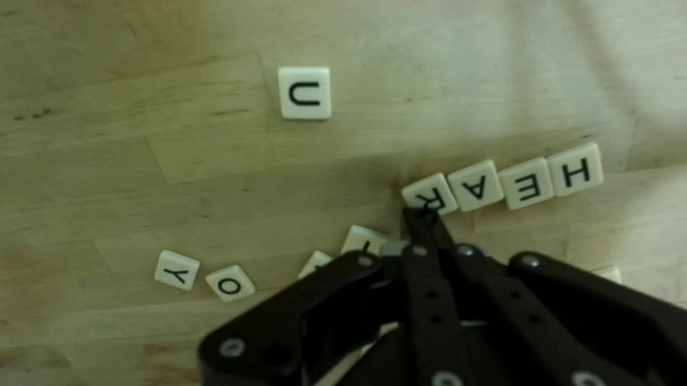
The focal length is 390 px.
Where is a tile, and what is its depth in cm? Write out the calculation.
Location: (473, 181)
Opposite edges: (453, 194), (498, 178)
Size in the image = √((498 − 453)² + (194 − 178)²) = 48 px
True size ≈ 1.9 cm
Distance = focal length × true size ÷ size in the image = 390 × 1.9 ÷ 48 = 15.4 cm
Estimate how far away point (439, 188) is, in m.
0.16
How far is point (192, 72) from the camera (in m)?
0.15
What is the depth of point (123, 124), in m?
0.16
